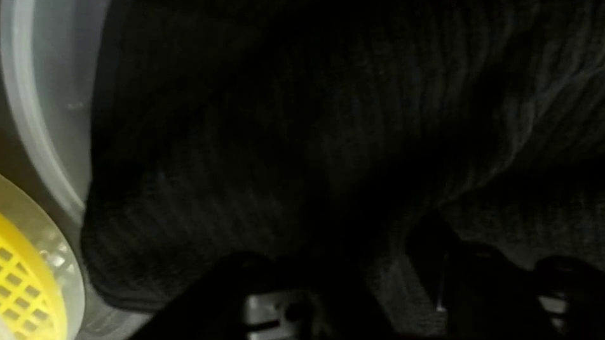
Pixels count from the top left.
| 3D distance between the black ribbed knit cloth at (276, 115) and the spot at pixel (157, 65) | 0.043 metres |
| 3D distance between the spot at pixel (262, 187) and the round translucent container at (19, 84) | 0.081 metres |
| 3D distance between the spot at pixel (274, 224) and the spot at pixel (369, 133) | 0.042 metres |
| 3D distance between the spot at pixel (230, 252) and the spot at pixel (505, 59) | 0.104 metres |
